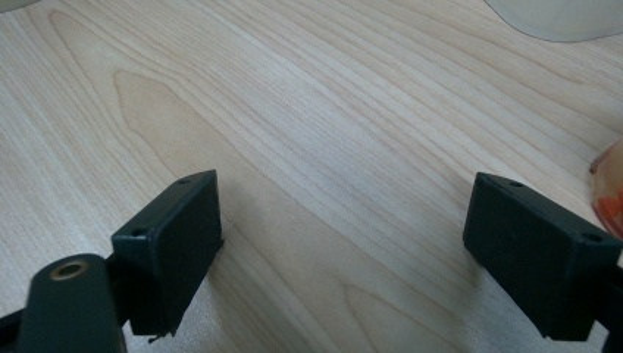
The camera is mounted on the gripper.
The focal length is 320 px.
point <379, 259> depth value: 10 cm
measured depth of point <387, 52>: 14 cm
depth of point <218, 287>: 10 cm
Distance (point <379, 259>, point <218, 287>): 5 cm
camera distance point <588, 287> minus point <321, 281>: -4 cm
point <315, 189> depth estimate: 11 cm
